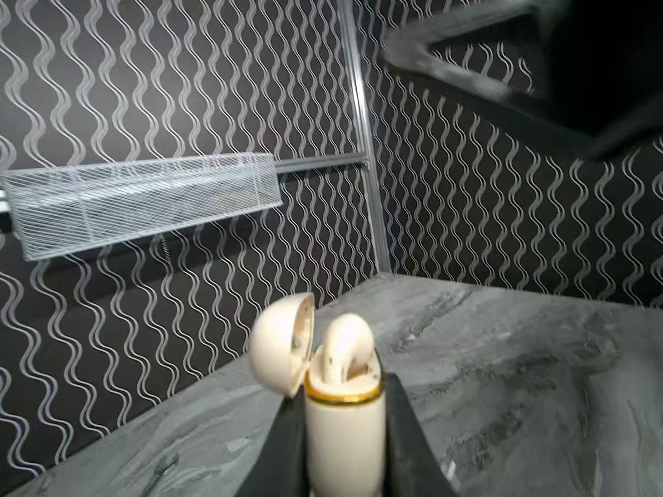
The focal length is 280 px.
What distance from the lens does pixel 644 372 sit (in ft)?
1.26

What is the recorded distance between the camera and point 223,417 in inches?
19.66

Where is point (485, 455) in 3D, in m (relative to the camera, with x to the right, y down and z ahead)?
(0.187, 0.233, 0.336)

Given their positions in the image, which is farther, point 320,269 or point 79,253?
point 320,269

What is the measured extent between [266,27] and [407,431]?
916mm

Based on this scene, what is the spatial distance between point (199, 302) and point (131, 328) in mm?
126

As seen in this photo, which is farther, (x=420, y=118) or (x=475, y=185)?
(x=420, y=118)

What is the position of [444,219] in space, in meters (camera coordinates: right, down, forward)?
(0.350, -0.086, 0.830)

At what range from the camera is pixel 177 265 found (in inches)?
24.66

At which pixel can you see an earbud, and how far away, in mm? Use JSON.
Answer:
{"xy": [346, 340], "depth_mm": 83}

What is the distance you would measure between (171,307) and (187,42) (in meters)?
0.55

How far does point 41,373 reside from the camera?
19.76 inches

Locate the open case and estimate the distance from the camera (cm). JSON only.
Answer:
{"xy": [342, 417], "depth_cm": 6.7}

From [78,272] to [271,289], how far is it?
0.38 meters

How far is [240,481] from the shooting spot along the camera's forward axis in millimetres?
385

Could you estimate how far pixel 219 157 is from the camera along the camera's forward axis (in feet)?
2.04

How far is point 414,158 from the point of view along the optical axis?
0.85 metres

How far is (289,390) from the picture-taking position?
0.256 feet

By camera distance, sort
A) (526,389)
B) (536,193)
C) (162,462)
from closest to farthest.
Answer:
(526,389) < (162,462) < (536,193)
